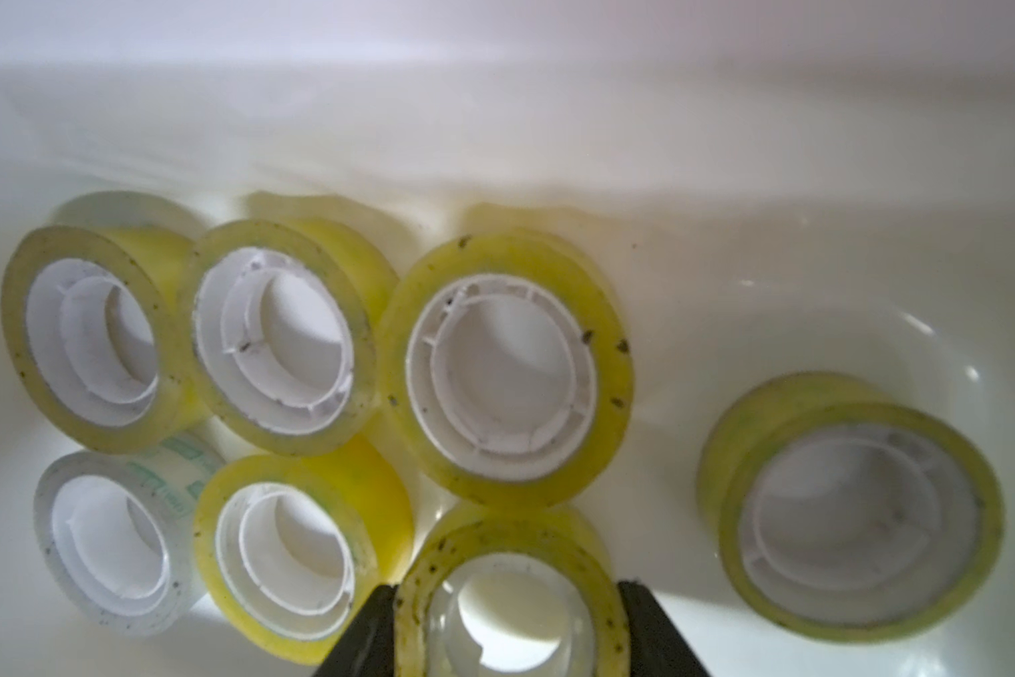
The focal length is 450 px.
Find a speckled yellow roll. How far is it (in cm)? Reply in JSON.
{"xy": [110, 385], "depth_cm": 10.9}
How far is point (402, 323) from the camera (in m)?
0.084
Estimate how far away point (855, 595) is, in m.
0.081
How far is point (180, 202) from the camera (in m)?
0.105
